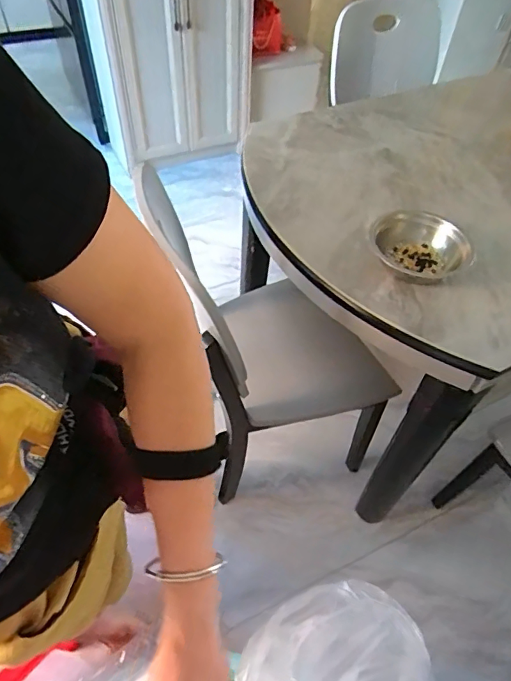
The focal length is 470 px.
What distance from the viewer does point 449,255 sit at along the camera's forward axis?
2.862 ft

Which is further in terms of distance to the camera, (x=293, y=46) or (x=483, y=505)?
(x=293, y=46)

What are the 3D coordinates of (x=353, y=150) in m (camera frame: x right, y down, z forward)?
(0.234, -0.454, 1.130)

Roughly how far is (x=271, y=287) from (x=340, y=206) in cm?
33.4

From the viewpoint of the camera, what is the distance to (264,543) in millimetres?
1251

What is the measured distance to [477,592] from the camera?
4.203ft

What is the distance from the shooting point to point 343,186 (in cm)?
104.0

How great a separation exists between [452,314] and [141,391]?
2.120ft

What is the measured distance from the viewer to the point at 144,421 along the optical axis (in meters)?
0.33

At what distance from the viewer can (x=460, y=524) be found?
4.897 ft

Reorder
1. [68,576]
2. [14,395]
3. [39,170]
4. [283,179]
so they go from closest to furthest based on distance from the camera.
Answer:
[14,395]
[39,170]
[68,576]
[283,179]

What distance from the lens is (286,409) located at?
1.09 m

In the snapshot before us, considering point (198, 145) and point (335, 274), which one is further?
point (198, 145)

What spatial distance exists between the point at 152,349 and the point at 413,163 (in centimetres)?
98.6

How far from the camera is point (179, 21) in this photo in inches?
73.33

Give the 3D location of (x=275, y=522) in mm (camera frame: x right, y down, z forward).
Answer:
(55, 497, 1293)

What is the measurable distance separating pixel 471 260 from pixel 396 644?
639 mm

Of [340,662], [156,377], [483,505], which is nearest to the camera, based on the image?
[156,377]

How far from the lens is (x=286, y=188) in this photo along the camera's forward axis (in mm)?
986

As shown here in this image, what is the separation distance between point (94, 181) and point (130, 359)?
0.12 metres

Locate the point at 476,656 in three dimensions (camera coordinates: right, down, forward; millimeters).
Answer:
(552, 790, 1182)

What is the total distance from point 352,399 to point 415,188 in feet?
1.61

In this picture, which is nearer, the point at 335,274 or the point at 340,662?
the point at 340,662
